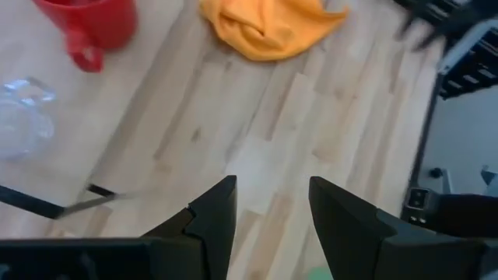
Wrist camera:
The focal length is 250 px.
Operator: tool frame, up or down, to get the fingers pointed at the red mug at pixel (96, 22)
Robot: up
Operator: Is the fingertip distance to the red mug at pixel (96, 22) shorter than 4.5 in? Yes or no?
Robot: no
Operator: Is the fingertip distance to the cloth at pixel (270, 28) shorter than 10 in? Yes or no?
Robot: no
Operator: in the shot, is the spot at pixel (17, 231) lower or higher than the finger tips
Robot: lower
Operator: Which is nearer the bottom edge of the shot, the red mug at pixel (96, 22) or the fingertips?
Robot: the fingertips
